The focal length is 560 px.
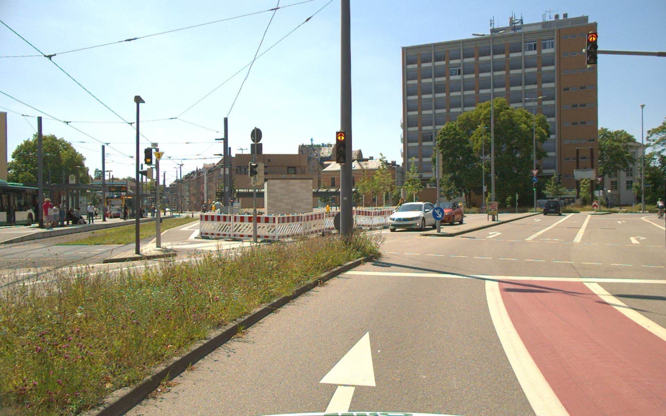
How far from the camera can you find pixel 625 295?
9527 mm

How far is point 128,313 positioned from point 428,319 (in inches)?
146

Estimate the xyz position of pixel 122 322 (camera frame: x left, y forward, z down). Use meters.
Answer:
(2.12, 5.50, 1.11)

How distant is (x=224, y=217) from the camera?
24.5 metres

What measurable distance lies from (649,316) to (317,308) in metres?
4.65

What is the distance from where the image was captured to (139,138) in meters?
17.2

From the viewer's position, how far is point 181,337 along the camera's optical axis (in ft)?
17.5

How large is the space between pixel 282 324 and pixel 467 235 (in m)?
18.7

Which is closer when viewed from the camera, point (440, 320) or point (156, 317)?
point (156, 317)

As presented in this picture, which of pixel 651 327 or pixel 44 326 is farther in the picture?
pixel 651 327

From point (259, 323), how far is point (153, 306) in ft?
5.42

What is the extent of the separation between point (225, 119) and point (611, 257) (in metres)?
27.9

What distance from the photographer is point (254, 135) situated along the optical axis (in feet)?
76.7

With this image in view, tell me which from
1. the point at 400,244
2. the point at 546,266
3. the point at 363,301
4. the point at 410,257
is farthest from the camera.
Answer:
the point at 400,244

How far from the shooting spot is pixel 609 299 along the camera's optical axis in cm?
923

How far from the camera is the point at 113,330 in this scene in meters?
5.06

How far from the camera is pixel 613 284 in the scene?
10.7 m

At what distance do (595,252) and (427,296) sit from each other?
10.1 meters

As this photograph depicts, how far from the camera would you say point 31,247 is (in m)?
23.1

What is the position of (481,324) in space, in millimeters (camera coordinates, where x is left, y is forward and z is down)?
(-1845, 7195, 1468)

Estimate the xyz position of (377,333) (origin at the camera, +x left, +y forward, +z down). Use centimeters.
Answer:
(-47, 663, 145)

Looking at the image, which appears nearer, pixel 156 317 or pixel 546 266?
pixel 156 317

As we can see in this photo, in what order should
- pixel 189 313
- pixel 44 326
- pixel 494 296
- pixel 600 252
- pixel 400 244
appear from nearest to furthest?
pixel 44 326 < pixel 189 313 < pixel 494 296 < pixel 600 252 < pixel 400 244
